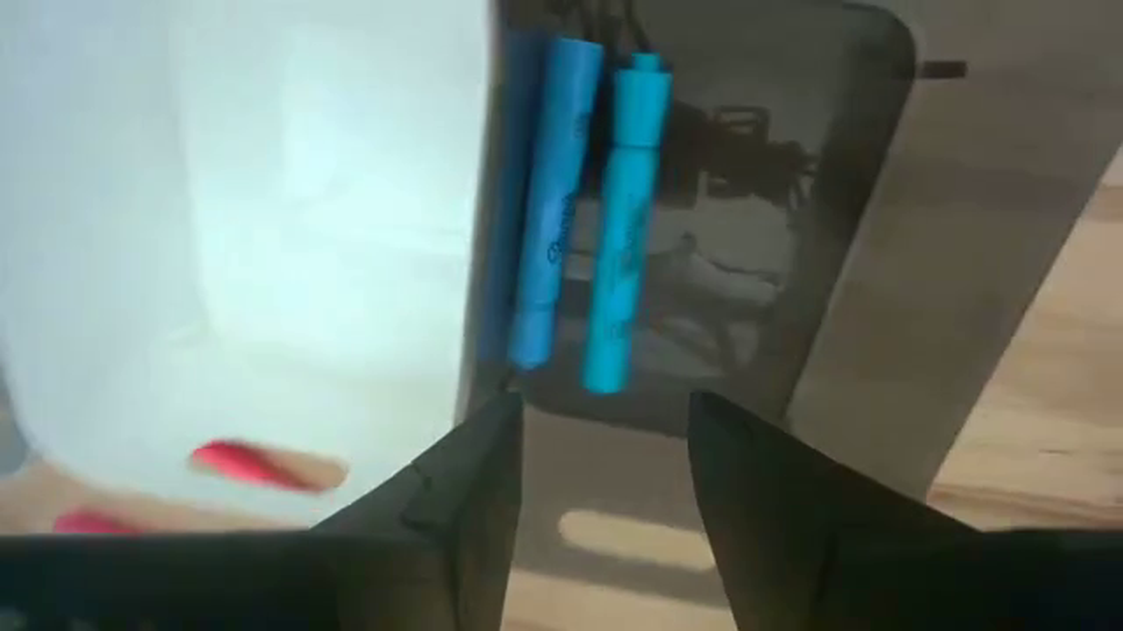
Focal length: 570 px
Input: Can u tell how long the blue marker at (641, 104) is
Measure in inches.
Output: 4.8
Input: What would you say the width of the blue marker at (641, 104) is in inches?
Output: 0.6
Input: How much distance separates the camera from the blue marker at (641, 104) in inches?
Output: 7.3
